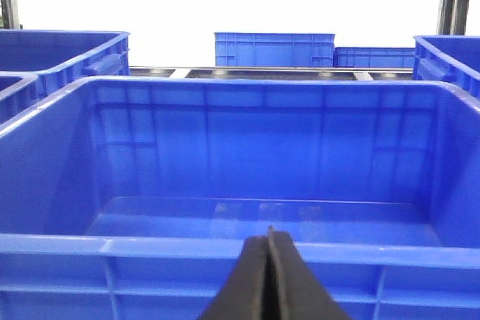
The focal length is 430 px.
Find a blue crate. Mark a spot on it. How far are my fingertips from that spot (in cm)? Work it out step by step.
Where the fingertips would meet: pixel (270, 266), depth: about 11.7 cm
Blue crate: pixel (238, 48), depth: about 154.5 cm
Ahead = object depth - fingertip depth = 154.5 - 11.7 = 142.8 cm
Right of the fingertips: about -7.9 cm
Down from the fingertips: about -39.6 cm
Distance = sqrt(ahead^2 + right^2 + down^2) = sqrt(142.8^2 + (-7.9)^2 + (-39.6)^2) = 148.4 cm
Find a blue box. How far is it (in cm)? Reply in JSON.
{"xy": [346, 55], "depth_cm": 189.1}
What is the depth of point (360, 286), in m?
0.22
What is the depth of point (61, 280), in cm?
22.5
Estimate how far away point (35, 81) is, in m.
0.50
